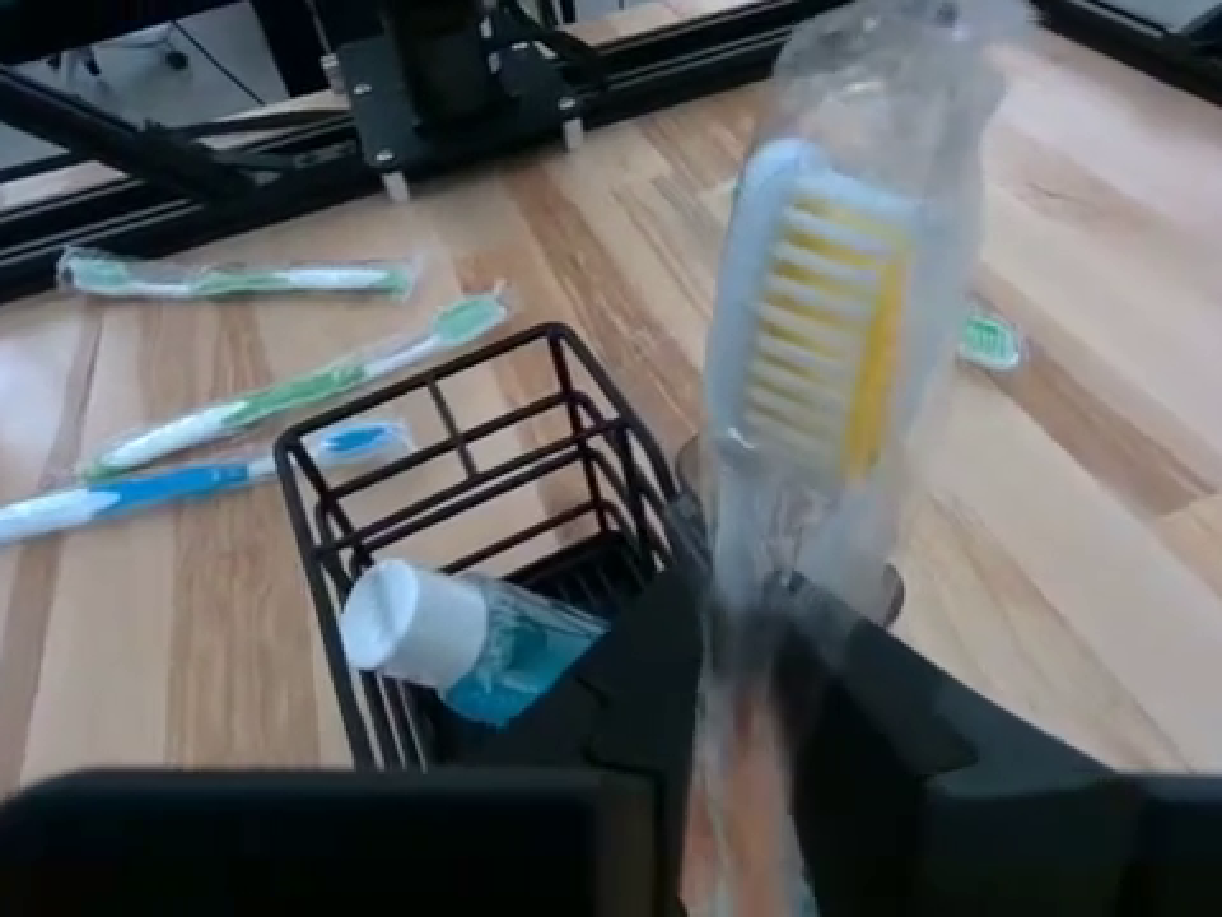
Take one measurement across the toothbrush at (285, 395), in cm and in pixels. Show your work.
Real size ≈ 18.5 cm
Edges: (86, 477), (503, 306)
Apparent size = sqrt((503 - 86)^2 + (477 - 306)^2) = 451 px
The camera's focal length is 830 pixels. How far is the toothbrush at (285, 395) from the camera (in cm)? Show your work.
Distance = focal length * real size / apparent size = 830 * 18.5 / 451 = 34.0 cm
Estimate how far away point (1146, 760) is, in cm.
21.3
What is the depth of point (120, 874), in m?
0.04
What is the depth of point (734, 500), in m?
0.09
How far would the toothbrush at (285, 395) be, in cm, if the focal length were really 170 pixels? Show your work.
Distance = focal length * real size / apparent size = 170 * 18.5 / 451 = 7.0 cm
